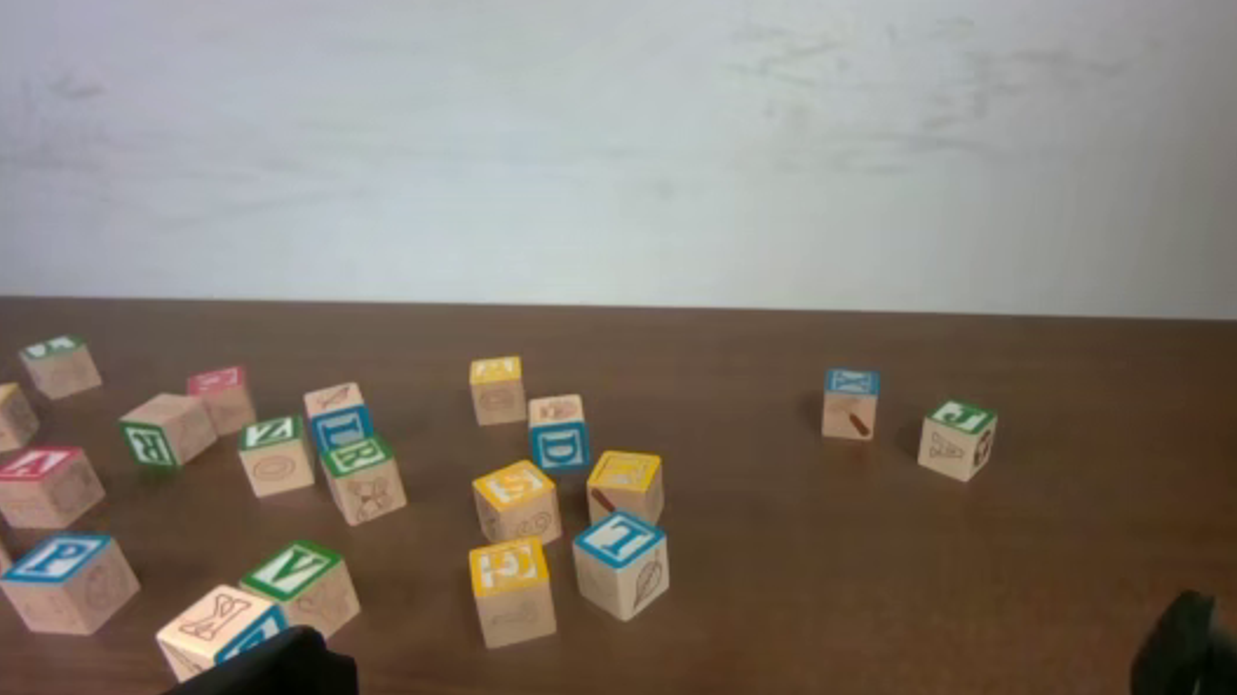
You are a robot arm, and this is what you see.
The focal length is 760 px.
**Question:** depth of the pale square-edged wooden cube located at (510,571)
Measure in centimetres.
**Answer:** About 31.6 centimetres from the camera.

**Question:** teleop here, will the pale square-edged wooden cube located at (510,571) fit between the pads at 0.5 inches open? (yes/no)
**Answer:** no

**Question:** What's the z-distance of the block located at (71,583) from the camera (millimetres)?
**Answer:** Depth: 318 millimetres.

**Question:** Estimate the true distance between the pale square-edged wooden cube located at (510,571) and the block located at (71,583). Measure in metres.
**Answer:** My estimate is 0.187 metres.

